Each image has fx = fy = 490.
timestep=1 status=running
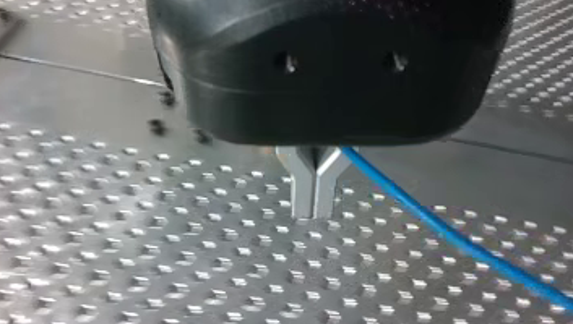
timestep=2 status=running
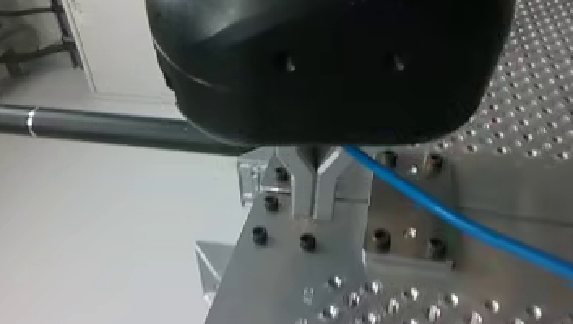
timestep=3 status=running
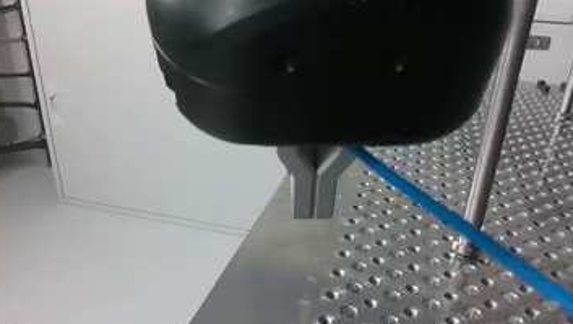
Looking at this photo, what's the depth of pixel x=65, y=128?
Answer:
60.4 in
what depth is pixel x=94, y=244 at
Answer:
56.7 in
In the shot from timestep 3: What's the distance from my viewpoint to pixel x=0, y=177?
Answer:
70.5 in
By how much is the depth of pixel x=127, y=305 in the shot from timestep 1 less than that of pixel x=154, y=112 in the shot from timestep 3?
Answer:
46.3 in
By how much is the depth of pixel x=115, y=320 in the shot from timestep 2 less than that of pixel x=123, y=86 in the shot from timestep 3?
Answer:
13.3 in
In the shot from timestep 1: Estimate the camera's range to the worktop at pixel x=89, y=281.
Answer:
9.8 in
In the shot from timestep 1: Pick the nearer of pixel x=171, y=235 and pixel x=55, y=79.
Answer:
Pixel x=171, y=235
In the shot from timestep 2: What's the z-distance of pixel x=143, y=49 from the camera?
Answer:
66.0 in
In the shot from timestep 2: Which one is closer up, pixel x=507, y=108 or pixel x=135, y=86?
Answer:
Pixel x=507, y=108
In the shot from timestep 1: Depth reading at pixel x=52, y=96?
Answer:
13.1 in
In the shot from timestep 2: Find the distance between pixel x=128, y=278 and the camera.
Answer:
45.9 in
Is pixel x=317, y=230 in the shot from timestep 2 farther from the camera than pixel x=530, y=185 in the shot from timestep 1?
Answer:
No
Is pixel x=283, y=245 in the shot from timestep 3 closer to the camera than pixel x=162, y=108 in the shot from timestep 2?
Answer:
Yes
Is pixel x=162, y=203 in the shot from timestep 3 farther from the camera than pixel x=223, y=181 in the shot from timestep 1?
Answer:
Yes
